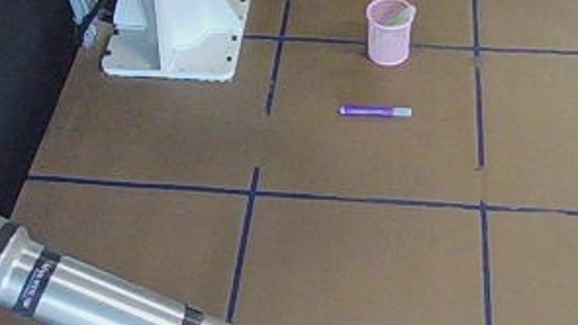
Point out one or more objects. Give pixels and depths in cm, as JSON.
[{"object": "purple highlighter pen", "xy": [347, 108], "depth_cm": 136.6}, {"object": "pink mesh pen holder", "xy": [388, 30], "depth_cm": 138.9}]
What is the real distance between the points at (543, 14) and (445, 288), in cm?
70.8
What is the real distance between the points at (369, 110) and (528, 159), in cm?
30.5
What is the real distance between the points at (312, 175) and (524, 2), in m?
0.649
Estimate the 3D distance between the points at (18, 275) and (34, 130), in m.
0.844
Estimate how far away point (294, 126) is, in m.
1.346
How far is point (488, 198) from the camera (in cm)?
125.3
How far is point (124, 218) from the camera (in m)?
1.224
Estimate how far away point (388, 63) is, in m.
1.436
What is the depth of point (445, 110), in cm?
136.6
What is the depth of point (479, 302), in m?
1.134
